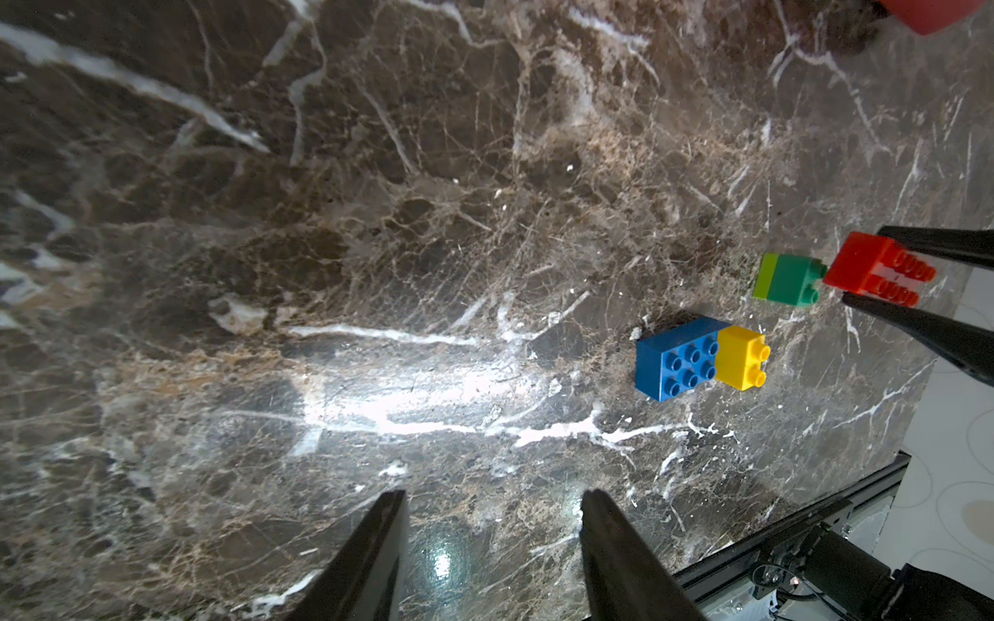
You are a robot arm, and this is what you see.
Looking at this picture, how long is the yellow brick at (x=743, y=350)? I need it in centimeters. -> I'd say 3.5 cm.
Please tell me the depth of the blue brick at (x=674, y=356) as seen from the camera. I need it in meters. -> I'd estimate 0.203 m.
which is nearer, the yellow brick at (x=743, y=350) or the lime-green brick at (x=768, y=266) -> The nearer one is the yellow brick.
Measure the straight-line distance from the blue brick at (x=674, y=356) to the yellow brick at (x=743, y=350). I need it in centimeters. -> About 4.3 cm apart.
